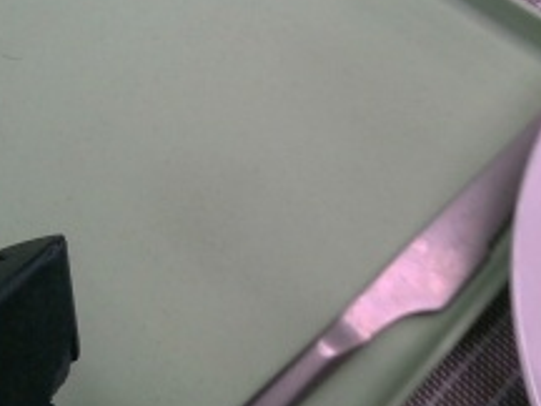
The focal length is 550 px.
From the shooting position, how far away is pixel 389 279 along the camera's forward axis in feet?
0.56

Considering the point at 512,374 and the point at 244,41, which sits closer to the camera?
the point at 512,374

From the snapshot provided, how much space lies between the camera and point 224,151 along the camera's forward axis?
195mm

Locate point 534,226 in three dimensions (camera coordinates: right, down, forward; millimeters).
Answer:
(70, 6, 142)

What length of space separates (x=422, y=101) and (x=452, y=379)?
0.10 metres

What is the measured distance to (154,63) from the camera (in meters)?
0.21

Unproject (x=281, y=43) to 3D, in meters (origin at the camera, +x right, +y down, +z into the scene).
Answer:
(0.005, -0.061, 0.211)

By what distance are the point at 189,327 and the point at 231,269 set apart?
2.3 cm

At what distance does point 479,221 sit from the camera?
17.3 cm

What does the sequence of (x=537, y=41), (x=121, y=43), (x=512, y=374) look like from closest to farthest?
1. (x=512, y=374)
2. (x=537, y=41)
3. (x=121, y=43)

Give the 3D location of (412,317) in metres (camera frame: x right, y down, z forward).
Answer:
(0.044, 0.035, 0.166)

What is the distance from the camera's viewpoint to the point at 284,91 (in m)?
0.20

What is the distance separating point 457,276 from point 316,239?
0.05 metres

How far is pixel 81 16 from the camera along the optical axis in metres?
0.23

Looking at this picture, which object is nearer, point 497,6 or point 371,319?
point 371,319

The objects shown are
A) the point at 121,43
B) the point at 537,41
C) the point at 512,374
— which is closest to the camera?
the point at 512,374

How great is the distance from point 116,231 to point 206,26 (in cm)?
8.9

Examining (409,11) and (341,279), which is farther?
(409,11)

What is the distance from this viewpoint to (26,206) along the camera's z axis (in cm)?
19.3

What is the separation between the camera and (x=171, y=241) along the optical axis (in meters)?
0.18

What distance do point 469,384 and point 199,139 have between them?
12.1 centimetres

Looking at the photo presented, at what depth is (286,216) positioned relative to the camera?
0.600 ft

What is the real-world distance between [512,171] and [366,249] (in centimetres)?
5.6
